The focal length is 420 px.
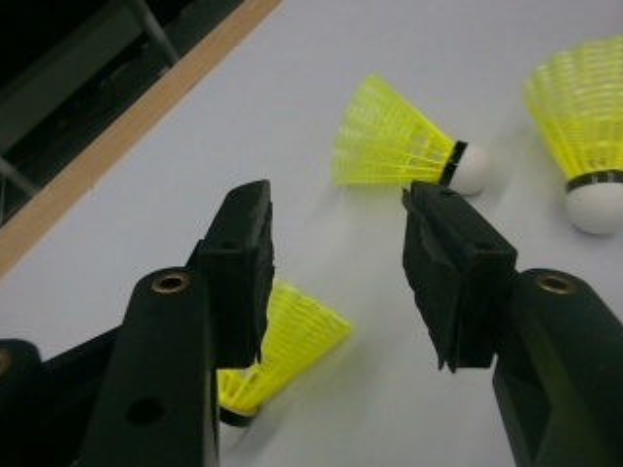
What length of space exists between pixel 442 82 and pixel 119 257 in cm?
25.4

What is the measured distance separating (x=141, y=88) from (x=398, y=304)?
76.26 inches

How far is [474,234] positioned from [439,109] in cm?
21.8

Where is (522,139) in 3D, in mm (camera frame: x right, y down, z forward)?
(122, -55, 243)

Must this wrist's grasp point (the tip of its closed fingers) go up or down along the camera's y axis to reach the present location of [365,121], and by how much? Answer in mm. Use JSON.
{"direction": "up", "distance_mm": 52}

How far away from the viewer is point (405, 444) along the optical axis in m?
0.172

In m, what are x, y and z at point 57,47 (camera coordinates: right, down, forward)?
(-0.879, -0.644, 1.452)

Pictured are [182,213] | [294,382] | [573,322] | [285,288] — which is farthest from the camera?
[182,213]

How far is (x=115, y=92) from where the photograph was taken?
191.8 centimetres

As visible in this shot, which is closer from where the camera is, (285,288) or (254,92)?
(285,288)

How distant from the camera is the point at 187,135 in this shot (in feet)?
1.157

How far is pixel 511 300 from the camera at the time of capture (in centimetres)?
7.9

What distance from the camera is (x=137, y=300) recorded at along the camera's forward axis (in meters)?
0.072

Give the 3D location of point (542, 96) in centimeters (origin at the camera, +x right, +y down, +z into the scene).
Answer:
(11.2, -6.7, 20.4)

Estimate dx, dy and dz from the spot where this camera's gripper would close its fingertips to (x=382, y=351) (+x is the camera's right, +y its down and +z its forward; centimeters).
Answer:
(2.8, 5.9, 8.9)

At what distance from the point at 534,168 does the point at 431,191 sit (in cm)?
15.6

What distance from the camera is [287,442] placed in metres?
0.186

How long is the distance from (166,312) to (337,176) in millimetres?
175

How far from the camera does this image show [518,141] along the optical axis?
24.4 cm

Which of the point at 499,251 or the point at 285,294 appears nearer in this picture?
the point at 499,251

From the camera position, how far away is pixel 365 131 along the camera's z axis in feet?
0.708

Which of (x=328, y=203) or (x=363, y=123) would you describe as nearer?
(x=363, y=123)

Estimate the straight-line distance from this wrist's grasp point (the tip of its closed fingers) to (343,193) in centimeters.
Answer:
15.6

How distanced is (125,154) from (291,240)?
200mm

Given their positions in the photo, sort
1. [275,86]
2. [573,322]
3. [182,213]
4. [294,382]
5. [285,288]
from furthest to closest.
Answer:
1. [275,86]
2. [182,213]
3. [294,382]
4. [285,288]
5. [573,322]

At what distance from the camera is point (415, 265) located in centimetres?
10.3

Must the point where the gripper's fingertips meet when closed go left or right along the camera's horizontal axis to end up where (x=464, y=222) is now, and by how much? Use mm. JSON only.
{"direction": "right", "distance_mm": 27}
